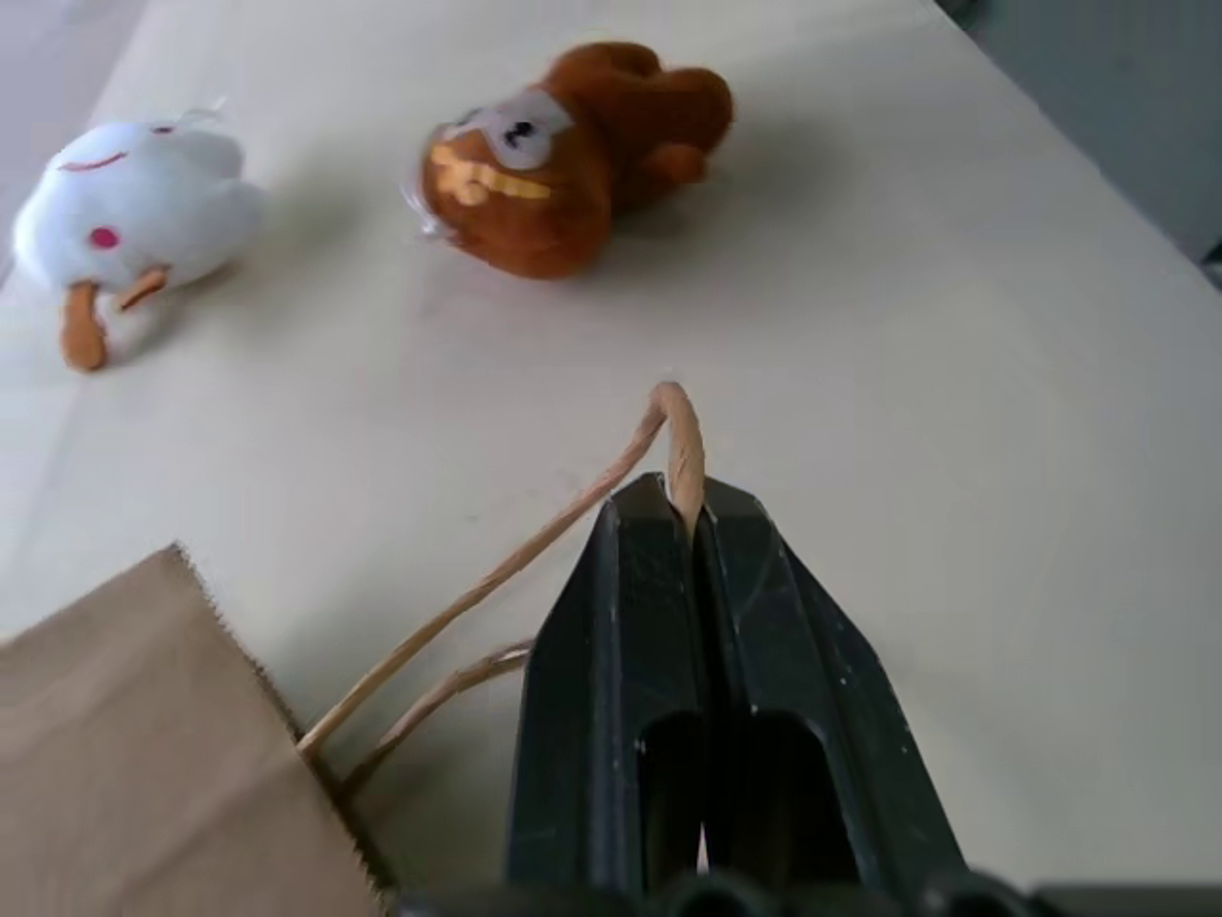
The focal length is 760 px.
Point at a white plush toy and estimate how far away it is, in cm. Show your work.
Location: (134, 207)
Endpoints: (46, 287), (229, 136)
Size in pixels = sqrt((229 - 46)^2 + (287 - 136)^2) = 237 px
Actual size: about 8.1 cm
Depth = focal length * actual size / size in pixels = 760 * 8.1 / 237 = 26.0 cm
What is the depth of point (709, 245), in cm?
22.8
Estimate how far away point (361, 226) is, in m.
0.274
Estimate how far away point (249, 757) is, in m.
0.134
